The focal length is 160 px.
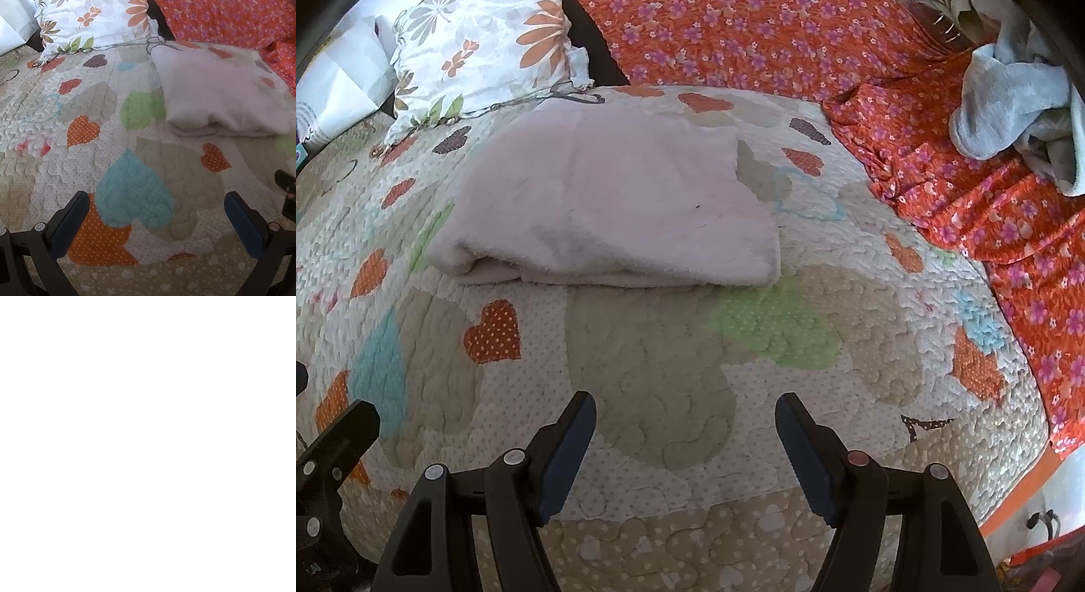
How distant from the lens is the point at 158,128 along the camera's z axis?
221 millimetres

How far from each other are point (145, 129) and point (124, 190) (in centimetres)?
9.1

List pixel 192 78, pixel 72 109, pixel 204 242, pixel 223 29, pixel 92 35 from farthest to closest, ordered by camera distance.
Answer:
pixel 223 29, pixel 92 35, pixel 72 109, pixel 192 78, pixel 204 242

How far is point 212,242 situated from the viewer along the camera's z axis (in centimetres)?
13.3

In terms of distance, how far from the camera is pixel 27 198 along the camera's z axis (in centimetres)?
15.4

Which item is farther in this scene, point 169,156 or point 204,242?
point 169,156

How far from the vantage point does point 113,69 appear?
337 millimetres

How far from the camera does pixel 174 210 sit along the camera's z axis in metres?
0.15

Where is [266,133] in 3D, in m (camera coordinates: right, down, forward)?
(0.189, -0.023, 0.203)

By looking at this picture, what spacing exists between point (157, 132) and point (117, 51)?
0.34m

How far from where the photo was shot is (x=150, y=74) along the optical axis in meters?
0.31

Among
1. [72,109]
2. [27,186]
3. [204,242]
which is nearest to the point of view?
[204,242]

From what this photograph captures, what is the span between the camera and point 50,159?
0.19 metres

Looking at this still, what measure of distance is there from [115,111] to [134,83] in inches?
3.38

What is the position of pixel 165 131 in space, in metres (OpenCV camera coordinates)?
(0.023, -0.022, 0.215)

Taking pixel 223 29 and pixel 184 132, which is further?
pixel 223 29

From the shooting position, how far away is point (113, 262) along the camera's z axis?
0.13 meters

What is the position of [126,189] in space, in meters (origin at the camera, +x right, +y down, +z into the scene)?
(-0.024, 0.045, 0.170)

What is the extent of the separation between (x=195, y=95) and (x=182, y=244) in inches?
6.97

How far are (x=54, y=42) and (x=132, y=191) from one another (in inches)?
22.00

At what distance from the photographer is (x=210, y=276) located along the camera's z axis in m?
0.11

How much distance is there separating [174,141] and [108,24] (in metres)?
0.44

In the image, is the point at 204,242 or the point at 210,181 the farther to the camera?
the point at 210,181
